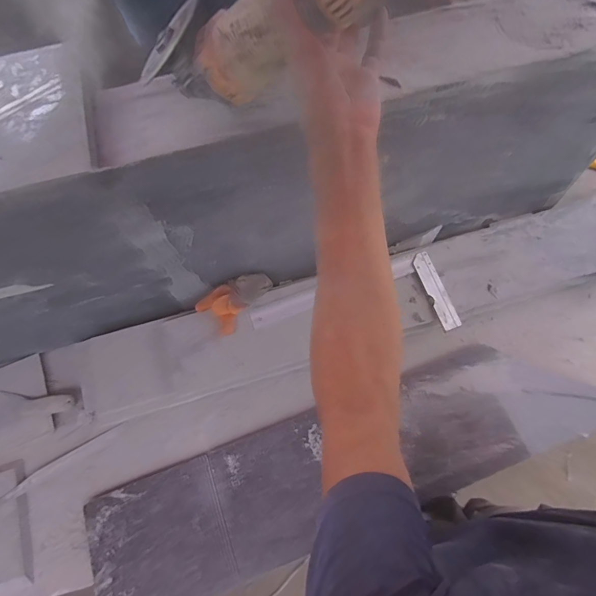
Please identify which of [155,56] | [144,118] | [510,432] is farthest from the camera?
[510,432]

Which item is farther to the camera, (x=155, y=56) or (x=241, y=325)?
(x=241, y=325)

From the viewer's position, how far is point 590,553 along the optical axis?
0.839ft

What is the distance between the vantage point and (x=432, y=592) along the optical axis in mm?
196

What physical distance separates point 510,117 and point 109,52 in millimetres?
590

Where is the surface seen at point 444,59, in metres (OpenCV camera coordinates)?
(0.190, -0.306, 0.508)

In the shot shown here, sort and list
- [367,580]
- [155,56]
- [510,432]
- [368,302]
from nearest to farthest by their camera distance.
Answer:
[367,580] → [368,302] → [155,56] → [510,432]

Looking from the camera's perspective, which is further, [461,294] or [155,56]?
[461,294]

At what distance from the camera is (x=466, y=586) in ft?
0.690

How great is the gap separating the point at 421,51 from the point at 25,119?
498mm

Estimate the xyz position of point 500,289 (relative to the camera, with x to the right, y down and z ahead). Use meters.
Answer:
(0.391, -0.014, 0.718)

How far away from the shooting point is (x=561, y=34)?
510 millimetres

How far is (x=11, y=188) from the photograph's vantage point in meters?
0.430

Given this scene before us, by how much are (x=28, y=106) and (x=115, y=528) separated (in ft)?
2.144

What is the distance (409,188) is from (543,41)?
0.243 m

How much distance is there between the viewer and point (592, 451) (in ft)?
4.451

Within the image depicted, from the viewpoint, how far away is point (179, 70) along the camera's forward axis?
1.465 ft

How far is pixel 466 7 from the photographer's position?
0.536 meters

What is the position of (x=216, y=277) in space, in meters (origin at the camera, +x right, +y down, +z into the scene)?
(-0.152, -0.036, 0.731)

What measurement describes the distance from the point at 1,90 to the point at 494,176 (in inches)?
28.62

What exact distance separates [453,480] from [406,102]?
0.599 metres

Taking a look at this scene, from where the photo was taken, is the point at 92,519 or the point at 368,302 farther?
the point at 92,519

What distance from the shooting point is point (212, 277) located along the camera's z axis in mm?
725
